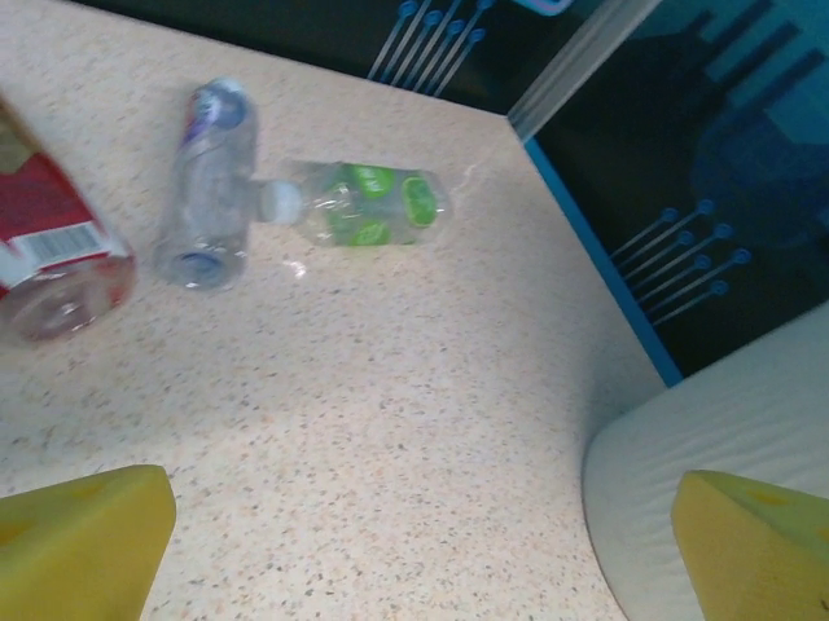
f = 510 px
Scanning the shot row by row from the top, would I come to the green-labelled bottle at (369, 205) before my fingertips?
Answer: yes
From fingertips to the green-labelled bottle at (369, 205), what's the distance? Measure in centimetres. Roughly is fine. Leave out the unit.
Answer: 32
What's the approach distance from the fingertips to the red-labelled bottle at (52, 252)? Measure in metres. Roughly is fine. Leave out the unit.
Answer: 0.14
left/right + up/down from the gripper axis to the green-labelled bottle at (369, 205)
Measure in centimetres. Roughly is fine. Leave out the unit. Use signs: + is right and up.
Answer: (-4, -3)
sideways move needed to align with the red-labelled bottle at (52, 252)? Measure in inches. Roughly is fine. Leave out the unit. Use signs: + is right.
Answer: -7
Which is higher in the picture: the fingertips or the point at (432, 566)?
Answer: the fingertips
